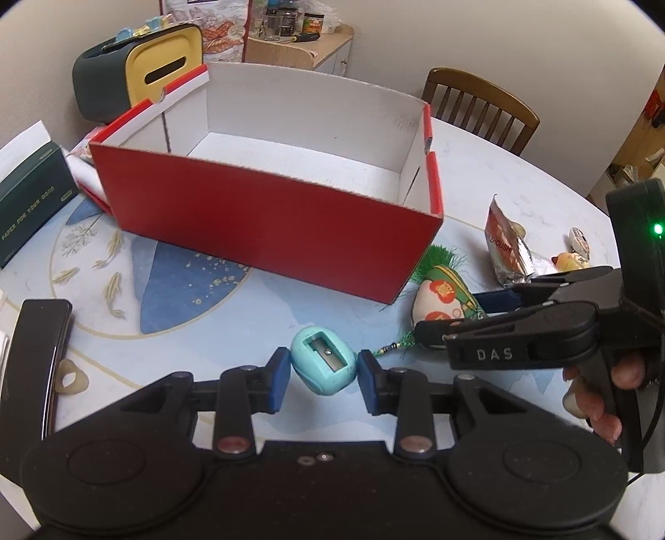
The depth at the red box at column 266, row 233 is 9.0 in.
As far as I can tell, point column 136, row 60 is 10.9 in from the camera.
The distance between the lens and point column 99, row 113 is 12.7 in.
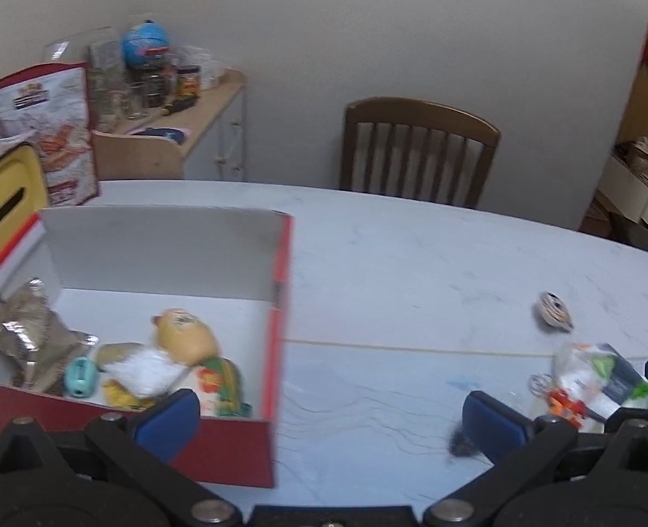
The depth at the red box at column 233, row 443 is 8.8 in.
As far as I can tell, point column 453, row 129 is 42.7 in from the camera.
The distance between the lens and point column 197, row 240 is 15.2 in.
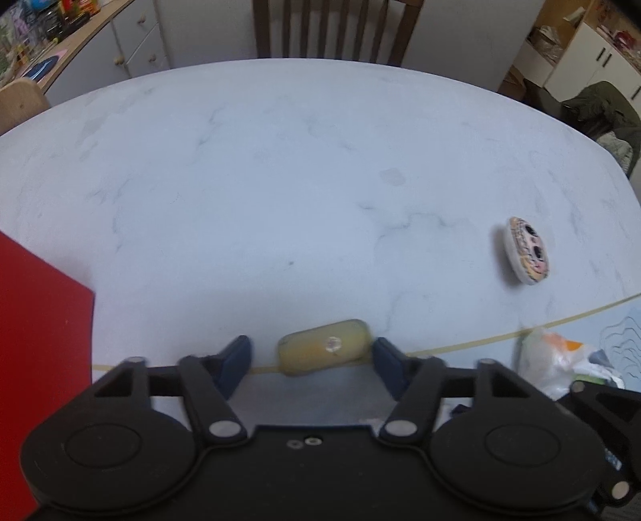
The depth at the yellow soap-like block at column 323, row 347 is 6.0 in.
As far as I can tell, point column 416, row 239 is 8.0 in from the camera.
The distance between the lens and the table at column 279, row 180 is 8.3 in.
